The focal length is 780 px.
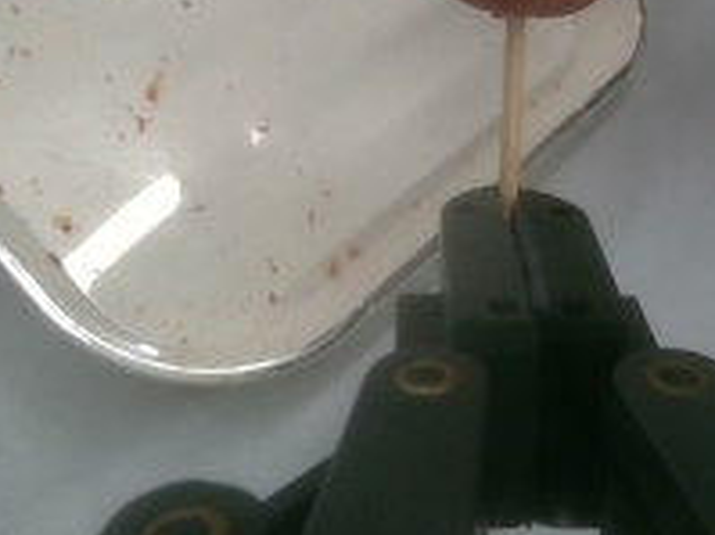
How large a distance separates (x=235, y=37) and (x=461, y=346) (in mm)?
97

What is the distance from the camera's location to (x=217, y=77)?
14.8 centimetres

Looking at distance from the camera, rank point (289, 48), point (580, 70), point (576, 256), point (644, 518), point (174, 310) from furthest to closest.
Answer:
1. point (580, 70)
2. point (289, 48)
3. point (174, 310)
4. point (576, 256)
5. point (644, 518)

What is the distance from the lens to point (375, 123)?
15.7 cm

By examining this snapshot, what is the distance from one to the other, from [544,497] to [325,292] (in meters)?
0.069

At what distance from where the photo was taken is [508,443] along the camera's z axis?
0.078 m

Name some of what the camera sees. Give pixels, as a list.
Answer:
- thin wooden stick (511, 109)

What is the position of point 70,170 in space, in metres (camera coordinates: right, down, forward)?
(-0.047, -0.016, 0.134)

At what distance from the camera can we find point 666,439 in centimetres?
6.1

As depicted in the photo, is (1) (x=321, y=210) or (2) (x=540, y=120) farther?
(2) (x=540, y=120)

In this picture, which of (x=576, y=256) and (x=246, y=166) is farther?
(x=246, y=166)

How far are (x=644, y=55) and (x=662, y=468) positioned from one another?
16.3 centimetres

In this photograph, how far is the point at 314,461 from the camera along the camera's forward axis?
135 millimetres

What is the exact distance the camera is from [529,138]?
0.167 m

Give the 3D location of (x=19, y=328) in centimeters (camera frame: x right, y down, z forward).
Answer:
(-5.1, 0.9, 12.6)

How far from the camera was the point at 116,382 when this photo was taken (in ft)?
0.421

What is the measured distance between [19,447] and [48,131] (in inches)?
2.01

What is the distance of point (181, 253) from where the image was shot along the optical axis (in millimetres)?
136
